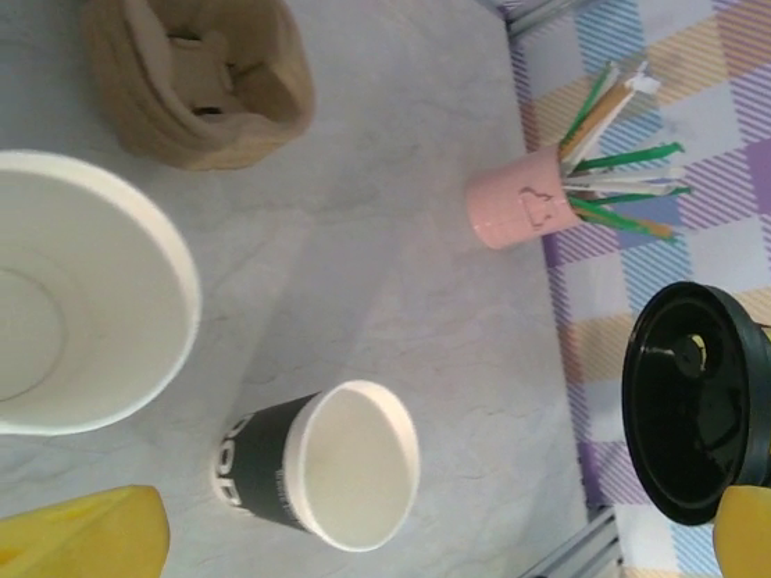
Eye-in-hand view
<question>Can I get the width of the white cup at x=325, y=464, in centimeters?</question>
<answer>Close to 8.0cm.</answer>
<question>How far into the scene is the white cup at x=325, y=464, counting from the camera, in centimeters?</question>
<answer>Depth: 31.1cm.</answer>
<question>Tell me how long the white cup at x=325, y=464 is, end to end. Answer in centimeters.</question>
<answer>11.5cm.</answer>
